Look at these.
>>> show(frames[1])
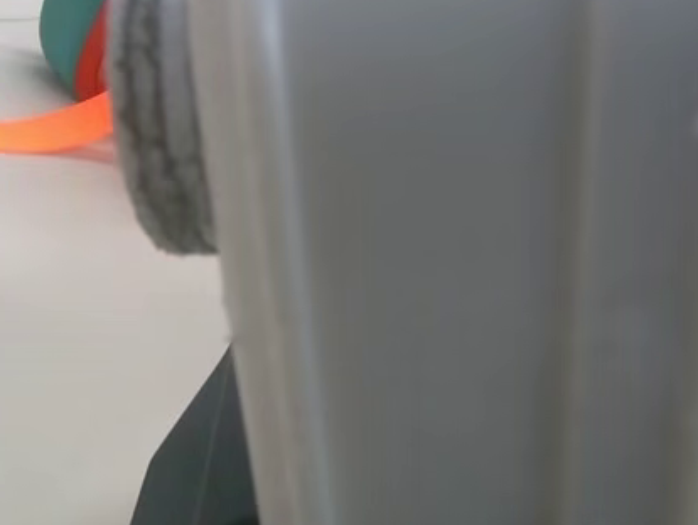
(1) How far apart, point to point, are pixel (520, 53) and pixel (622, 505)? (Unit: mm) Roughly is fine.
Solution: 43
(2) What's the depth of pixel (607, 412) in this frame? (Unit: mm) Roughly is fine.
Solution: 60
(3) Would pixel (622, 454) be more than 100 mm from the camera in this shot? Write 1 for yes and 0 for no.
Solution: 0
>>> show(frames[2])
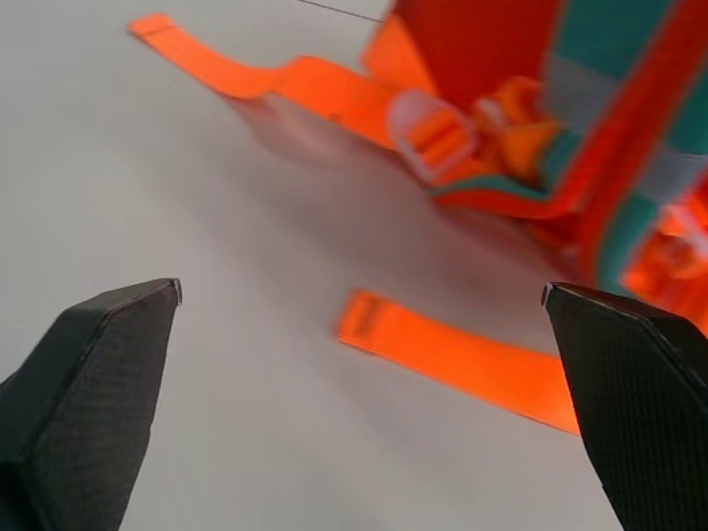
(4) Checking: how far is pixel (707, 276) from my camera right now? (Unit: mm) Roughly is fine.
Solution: 182
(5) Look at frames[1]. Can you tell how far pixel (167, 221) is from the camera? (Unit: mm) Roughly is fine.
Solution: 60
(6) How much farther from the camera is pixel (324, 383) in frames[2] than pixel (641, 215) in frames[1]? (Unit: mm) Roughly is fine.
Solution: 122
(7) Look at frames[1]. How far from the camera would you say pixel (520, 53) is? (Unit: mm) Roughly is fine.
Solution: 52
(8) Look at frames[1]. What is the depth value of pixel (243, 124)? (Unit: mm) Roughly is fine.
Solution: 52
